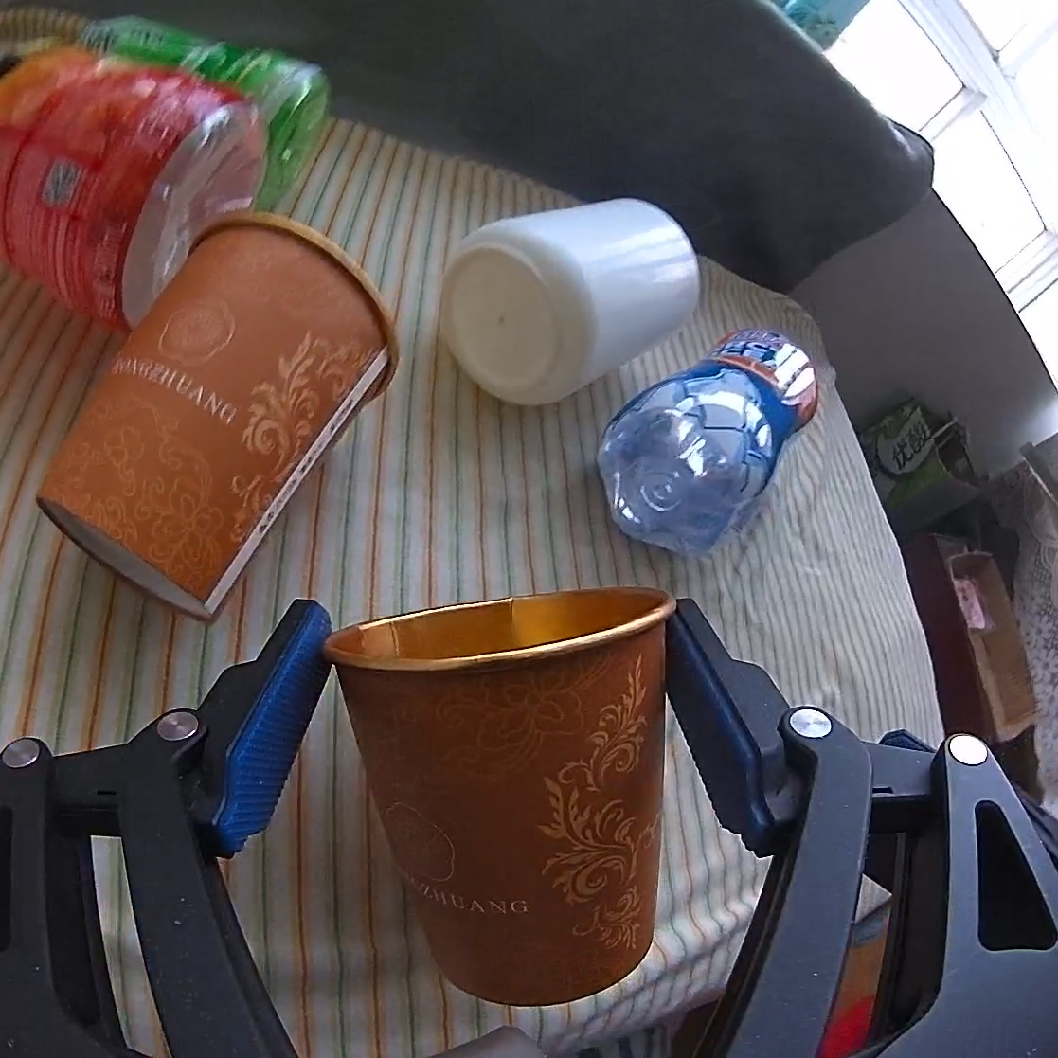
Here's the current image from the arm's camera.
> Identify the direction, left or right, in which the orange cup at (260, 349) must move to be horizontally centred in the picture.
right
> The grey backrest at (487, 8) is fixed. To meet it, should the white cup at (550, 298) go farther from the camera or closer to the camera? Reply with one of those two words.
farther
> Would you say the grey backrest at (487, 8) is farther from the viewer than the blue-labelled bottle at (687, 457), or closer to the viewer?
farther
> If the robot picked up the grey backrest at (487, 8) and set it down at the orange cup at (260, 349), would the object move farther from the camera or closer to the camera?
closer
